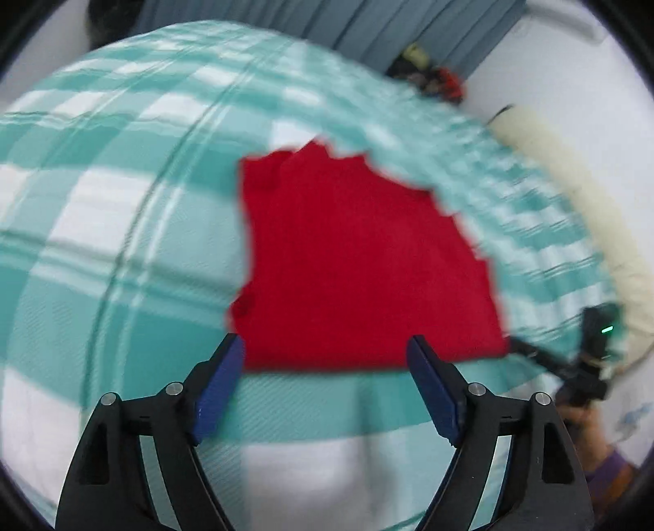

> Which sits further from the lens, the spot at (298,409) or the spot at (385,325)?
the spot at (385,325)
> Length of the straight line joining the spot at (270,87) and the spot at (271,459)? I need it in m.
0.497 metres
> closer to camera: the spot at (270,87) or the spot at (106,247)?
the spot at (106,247)
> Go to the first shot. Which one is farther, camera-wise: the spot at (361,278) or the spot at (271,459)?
the spot at (361,278)
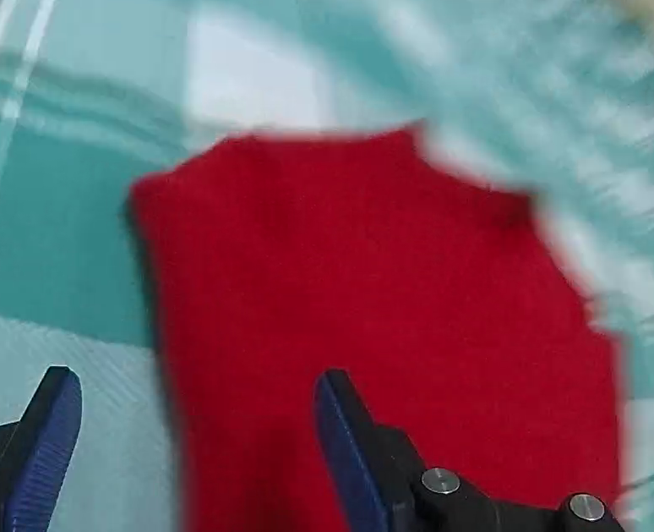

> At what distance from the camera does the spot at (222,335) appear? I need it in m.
0.160 metres
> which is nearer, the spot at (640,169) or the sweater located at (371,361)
the sweater located at (371,361)
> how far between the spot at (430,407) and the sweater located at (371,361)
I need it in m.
0.039 metres
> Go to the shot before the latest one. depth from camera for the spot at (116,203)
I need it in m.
0.141 metres
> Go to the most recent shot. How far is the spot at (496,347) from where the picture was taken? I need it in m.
0.270 metres
